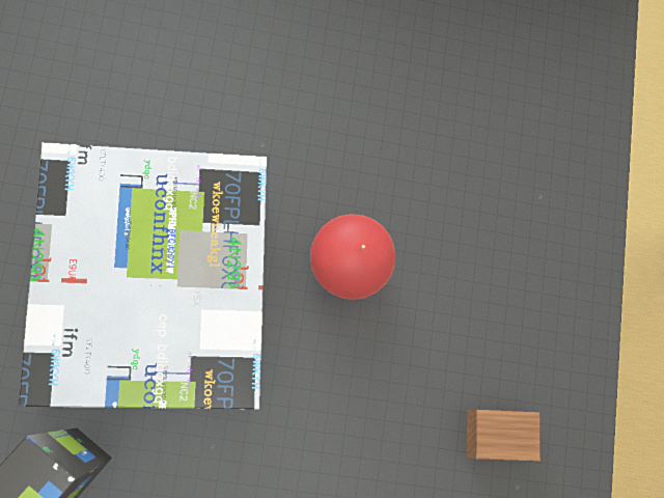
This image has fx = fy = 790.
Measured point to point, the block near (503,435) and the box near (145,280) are 31.3cm apart.
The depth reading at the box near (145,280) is 56.8cm.
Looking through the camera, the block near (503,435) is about 64.3cm away.
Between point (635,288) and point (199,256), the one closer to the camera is point (199,256).
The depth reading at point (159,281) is 56.9cm.
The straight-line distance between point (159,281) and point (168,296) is 1.3cm.
